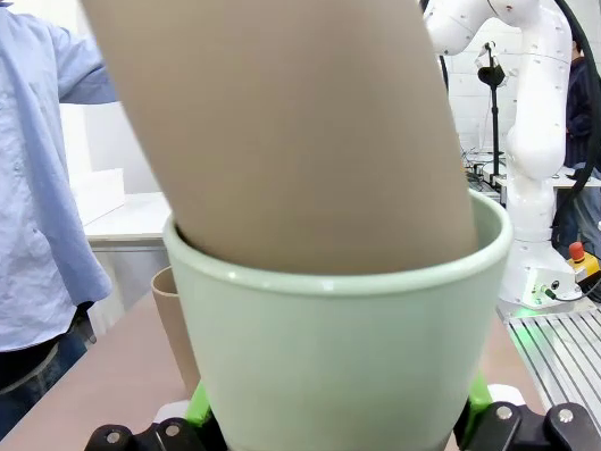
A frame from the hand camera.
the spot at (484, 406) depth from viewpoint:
0.094 metres
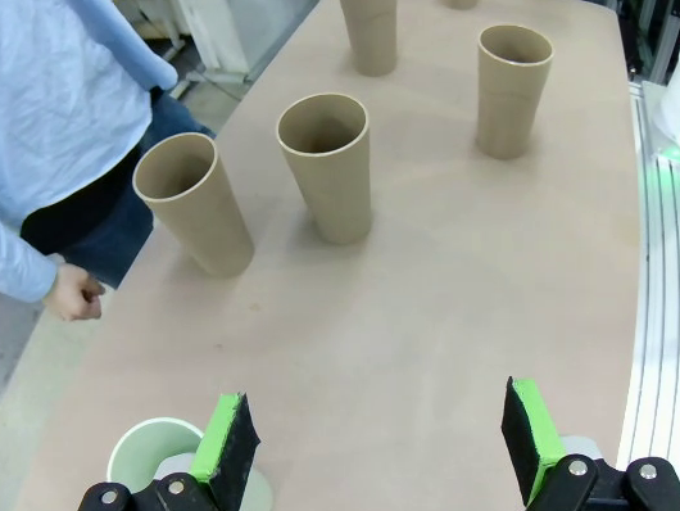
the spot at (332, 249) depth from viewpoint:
0.541 metres
